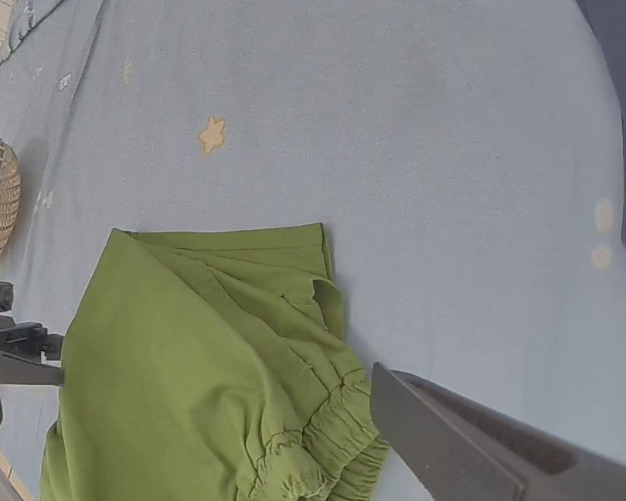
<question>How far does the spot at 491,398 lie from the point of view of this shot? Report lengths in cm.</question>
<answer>19.8</answer>
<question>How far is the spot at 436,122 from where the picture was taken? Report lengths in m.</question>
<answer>0.238</answer>
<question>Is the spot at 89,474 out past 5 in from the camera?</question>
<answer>yes</answer>
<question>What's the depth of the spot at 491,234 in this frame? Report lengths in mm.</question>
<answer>213</answer>
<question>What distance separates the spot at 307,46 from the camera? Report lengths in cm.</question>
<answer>29.8</answer>
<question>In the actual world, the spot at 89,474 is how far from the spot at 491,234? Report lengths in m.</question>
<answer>0.297</answer>
